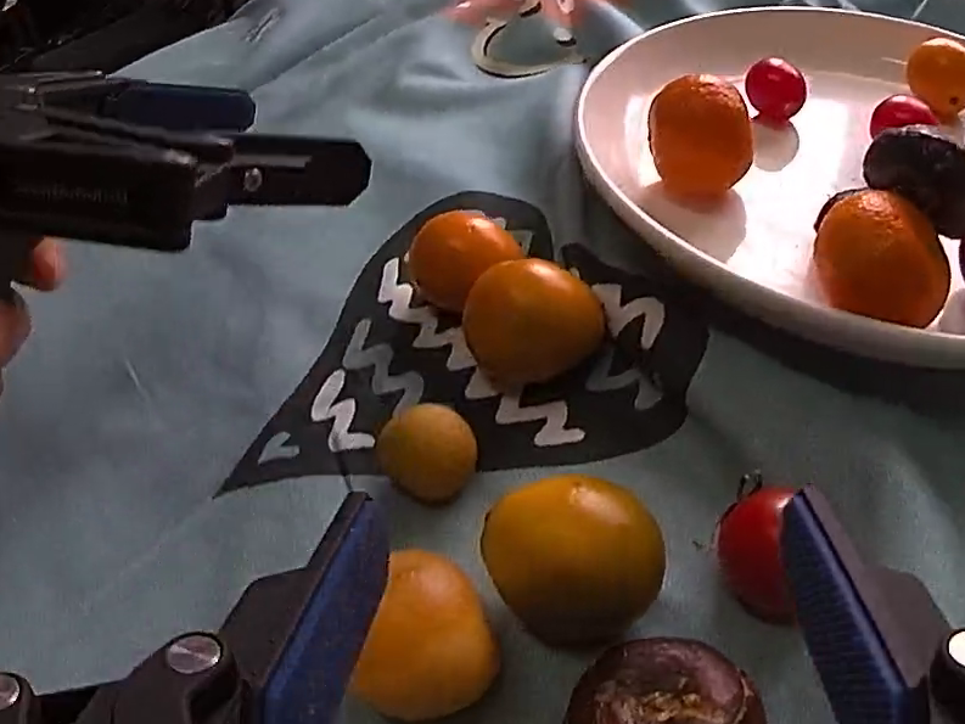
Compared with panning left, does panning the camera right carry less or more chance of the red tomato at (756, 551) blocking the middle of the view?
more
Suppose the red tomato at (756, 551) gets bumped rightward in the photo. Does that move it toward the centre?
no
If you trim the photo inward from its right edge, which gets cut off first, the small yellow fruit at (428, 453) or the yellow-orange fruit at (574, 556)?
the yellow-orange fruit
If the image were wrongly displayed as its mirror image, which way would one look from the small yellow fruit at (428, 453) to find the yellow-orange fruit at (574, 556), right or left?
left
